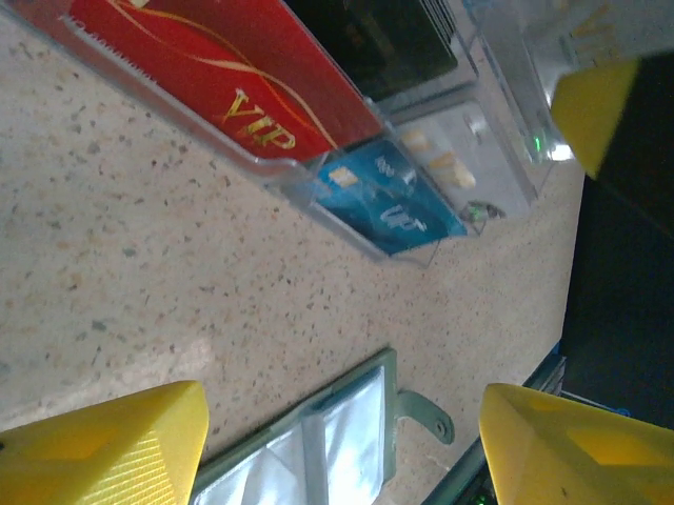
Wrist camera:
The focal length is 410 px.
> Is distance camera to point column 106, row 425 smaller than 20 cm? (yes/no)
yes
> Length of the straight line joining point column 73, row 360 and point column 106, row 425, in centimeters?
approx. 7.9 cm
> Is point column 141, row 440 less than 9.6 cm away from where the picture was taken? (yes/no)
yes
